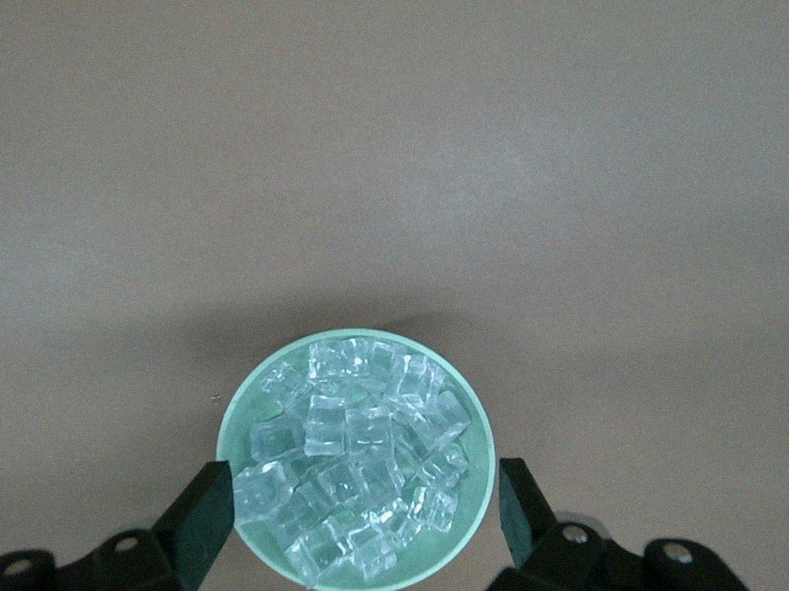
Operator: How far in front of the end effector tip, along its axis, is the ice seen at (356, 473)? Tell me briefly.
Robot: Around 8.3 cm to go.
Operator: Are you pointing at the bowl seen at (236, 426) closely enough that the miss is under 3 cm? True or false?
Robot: false
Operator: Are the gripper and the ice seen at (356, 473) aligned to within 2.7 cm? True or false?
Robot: false
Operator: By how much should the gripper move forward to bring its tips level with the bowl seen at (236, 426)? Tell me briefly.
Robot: About 7.1 cm along the axis.
